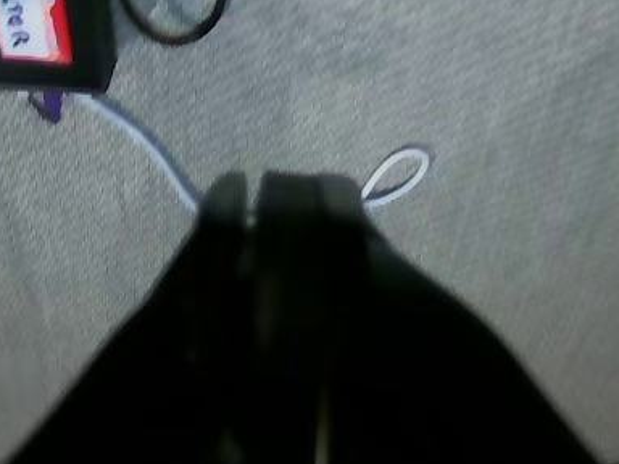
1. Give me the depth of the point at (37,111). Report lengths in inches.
It's roughly 24.4 in from the lens.
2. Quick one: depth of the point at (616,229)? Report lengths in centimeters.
64.8 cm.
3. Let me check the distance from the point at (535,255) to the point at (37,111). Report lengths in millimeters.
Around 372 mm.
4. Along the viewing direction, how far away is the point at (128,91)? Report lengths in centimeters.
Roughly 57.0 cm.
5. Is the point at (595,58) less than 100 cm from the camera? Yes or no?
Yes
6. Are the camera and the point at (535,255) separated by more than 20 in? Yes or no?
Yes
